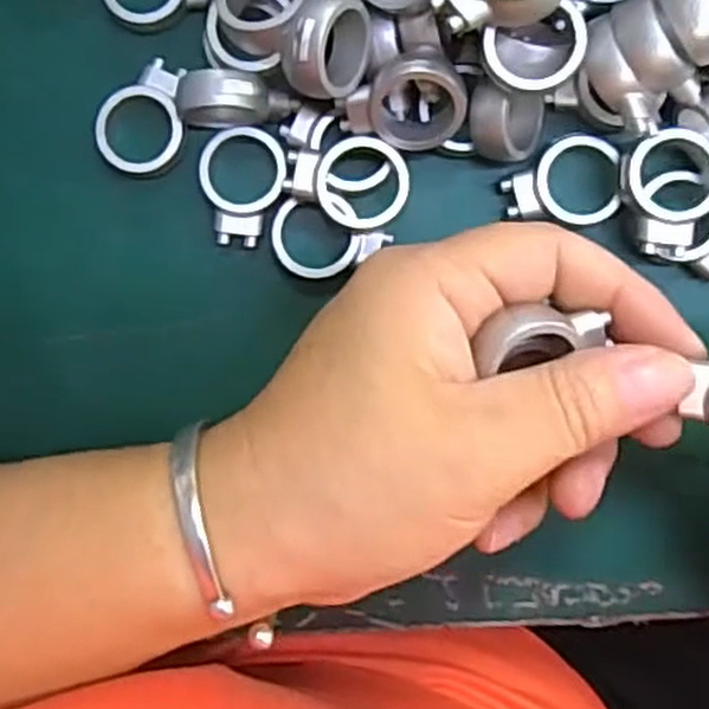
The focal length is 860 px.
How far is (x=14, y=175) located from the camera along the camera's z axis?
0.832 feet

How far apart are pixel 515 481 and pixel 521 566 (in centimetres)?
8.0

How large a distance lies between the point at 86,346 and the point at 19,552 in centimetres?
7.6

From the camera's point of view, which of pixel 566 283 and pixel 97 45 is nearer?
pixel 566 283

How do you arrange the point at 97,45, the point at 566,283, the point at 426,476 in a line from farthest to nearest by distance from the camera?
the point at 97,45 > the point at 566,283 > the point at 426,476

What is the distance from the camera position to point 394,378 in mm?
189

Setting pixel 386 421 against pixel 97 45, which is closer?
pixel 386 421

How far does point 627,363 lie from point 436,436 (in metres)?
0.047

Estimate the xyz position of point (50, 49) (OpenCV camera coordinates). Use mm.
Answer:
(-93, -93, 249)

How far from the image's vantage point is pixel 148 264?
0.252 m

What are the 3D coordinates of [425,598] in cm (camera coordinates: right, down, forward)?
(2.0, 6.9, 26.4)

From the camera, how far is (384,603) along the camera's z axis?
26.3 centimetres

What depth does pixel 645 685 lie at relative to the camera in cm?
38.2

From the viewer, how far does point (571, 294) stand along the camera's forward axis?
0.207 m

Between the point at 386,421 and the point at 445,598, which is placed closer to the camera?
the point at 386,421

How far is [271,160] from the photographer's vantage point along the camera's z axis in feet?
0.798

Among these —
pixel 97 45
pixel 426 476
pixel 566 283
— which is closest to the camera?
pixel 426 476

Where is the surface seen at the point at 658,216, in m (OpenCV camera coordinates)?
(0.082, -0.038, 0.237)

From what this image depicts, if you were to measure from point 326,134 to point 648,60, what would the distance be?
3.43 inches

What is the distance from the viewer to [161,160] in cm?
24.1

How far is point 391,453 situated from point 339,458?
0.011m

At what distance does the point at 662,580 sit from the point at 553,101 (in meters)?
0.141

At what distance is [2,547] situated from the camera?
0.647 feet
